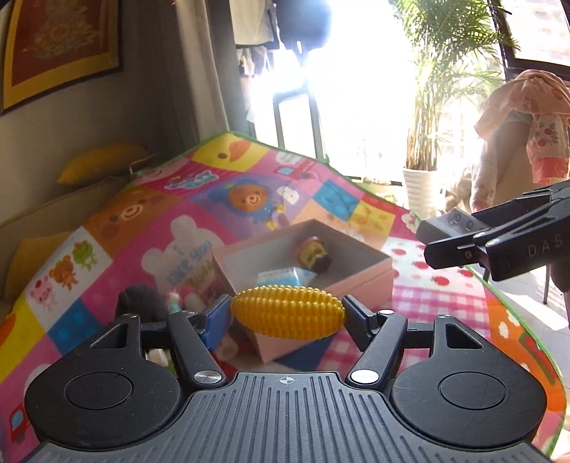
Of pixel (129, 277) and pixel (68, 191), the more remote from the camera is pixel (68, 191).
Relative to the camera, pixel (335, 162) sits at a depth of two hundred eighty centimetres.
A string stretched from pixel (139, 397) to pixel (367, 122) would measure two hundred fifty-one centimetres.
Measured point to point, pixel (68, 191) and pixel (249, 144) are eighty centimetres apart.
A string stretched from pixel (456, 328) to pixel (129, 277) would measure forty-seven centimetres.
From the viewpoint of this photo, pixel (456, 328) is eight centimetres away.
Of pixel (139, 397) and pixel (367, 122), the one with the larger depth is pixel (367, 122).
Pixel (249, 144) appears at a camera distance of seventy-five centimetres.
